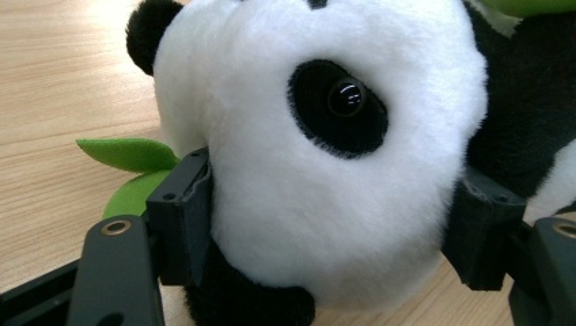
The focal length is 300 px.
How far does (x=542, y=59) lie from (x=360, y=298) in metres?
0.08

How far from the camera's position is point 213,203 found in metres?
0.09

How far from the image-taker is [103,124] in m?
0.16

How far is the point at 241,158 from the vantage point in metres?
0.08

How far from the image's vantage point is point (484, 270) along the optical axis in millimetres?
70

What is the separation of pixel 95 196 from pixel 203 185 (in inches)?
3.26

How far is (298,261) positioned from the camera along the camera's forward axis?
7.7 centimetres

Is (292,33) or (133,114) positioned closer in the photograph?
(292,33)

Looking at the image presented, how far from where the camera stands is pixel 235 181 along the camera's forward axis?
0.263 ft

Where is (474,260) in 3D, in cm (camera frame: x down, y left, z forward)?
(2.3, -4.4, 6.9)

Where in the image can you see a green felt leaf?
(127, 152)

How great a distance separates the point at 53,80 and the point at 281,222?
170 millimetres

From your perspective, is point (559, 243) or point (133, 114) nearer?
point (559, 243)

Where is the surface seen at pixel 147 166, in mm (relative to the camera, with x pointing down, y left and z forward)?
(1, 59, 123)

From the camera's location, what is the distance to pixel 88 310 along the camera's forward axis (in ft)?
0.15

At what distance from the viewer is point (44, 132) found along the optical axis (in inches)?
5.71

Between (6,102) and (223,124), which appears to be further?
(6,102)

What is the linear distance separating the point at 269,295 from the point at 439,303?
4.07 inches
